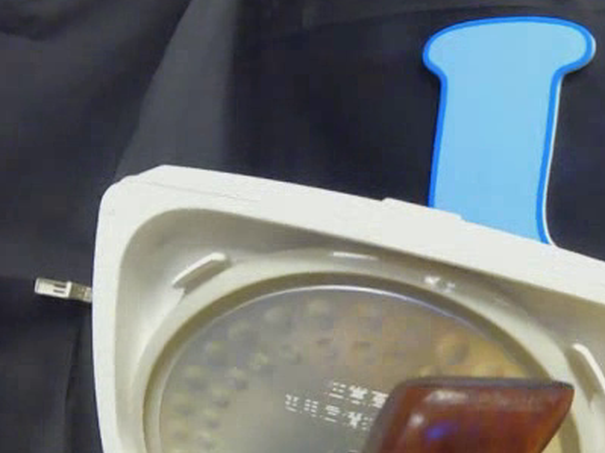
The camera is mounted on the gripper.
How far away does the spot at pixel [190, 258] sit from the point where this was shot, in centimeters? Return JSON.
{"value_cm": 16.7}
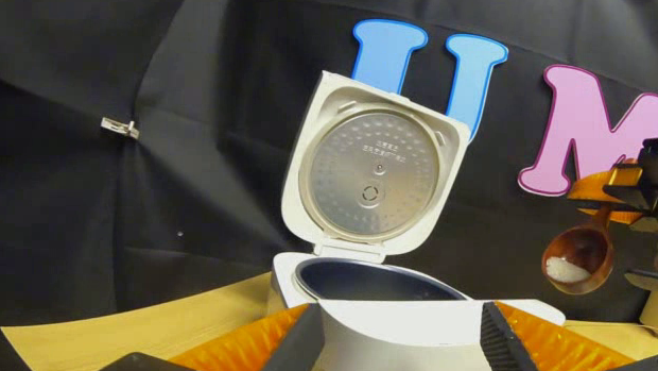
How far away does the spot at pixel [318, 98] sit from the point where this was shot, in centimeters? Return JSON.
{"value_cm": 38.2}
